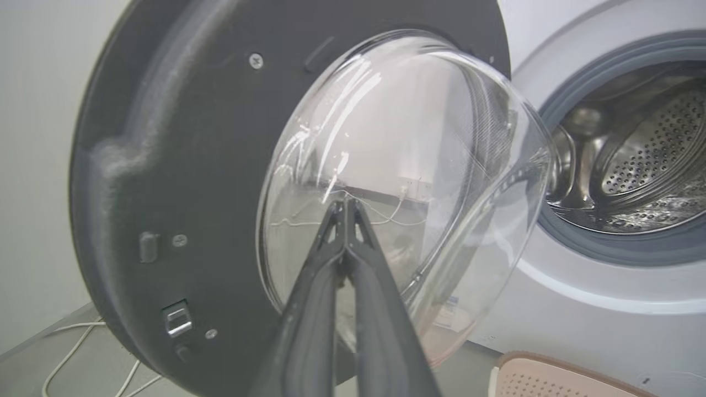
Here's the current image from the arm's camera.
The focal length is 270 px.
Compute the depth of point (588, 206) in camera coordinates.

Approx. 75 centimetres

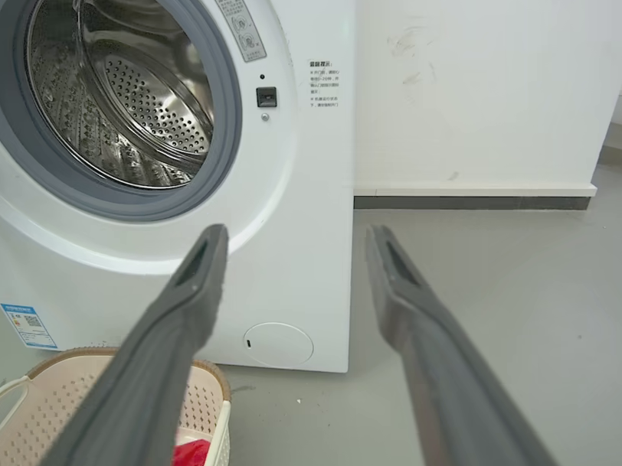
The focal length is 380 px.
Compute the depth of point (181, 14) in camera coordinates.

Approx. 37 centimetres

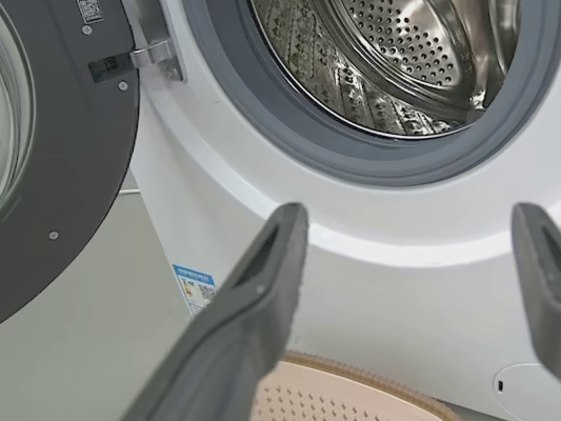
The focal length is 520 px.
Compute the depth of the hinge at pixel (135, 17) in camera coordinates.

Approx. 52 centimetres

